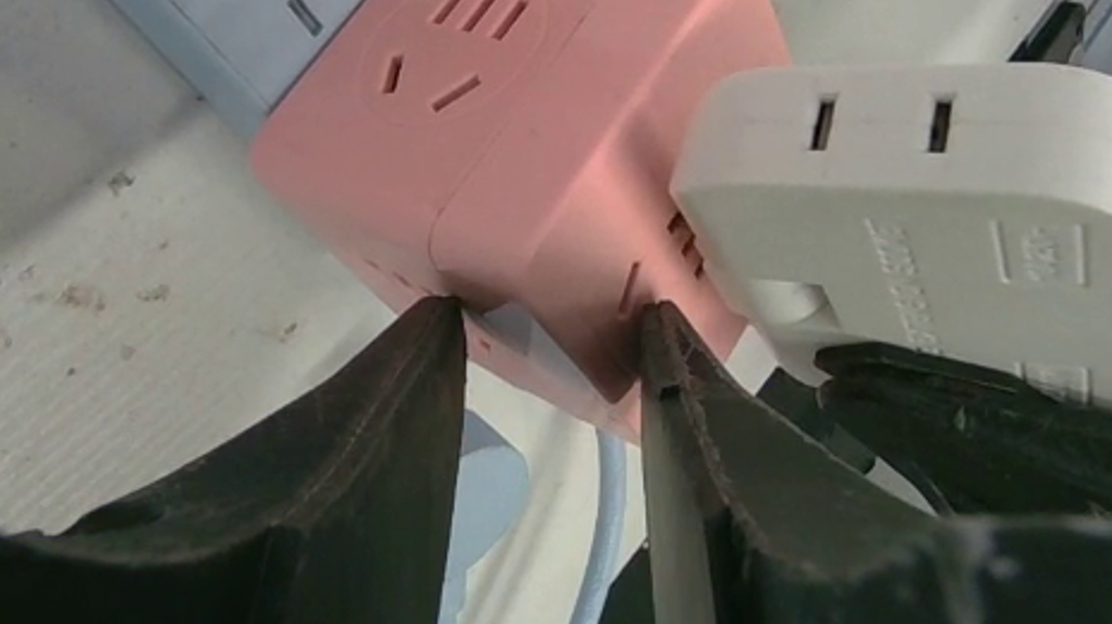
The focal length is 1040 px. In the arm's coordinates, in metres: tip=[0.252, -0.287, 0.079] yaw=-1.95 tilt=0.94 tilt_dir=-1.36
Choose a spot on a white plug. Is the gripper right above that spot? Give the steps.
White plug: at (924, 223)
Where the gripper would land: (258, 181)
Offset right in the image ≈ 0.011 m
Offset up in the image ≈ 0.027 m, ignoring height (the point only appears below the landing spot because of the viewpoint)
Image right, in the arm's axes = (cos(yaw), sin(yaw)) = (cos(-1.95), sin(-1.95)) = (-0.370, -0.929)
Image up, in the arm's axes = (-sin(yaw), cos(yaw)) = (0.929, -0.370)
Move = offset right × image right + offset up × image up = 0.011 × (-0.370, -0.929) + 0.027 × (0.929, -0.370) = (0.021, -0.020) m
Target = tip + move = (0.252, -0.287) + (0.021, -0.020) = (0.273, -0.307) m
Distance to move = √(0.021² + (-0.020)²) = 0.029 m
Lined up (within 0.02 m)? 0.029 ≥ 0.02, so no
